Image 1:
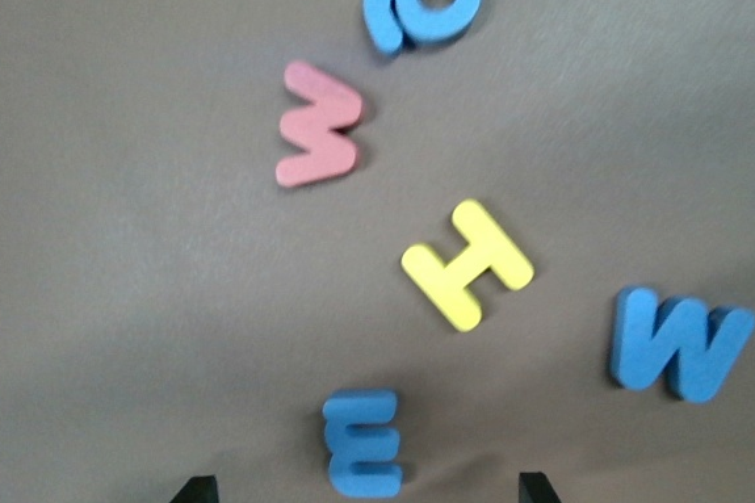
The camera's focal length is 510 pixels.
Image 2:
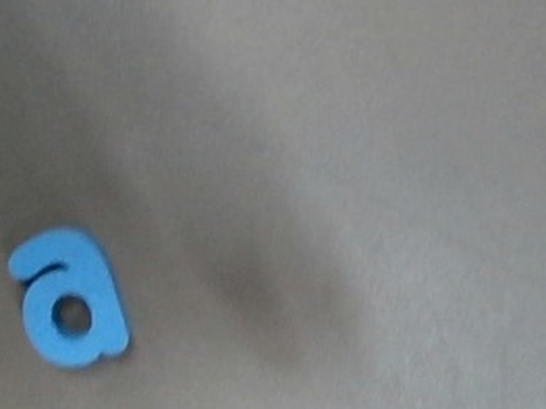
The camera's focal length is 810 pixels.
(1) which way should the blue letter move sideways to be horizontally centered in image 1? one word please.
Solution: Left.
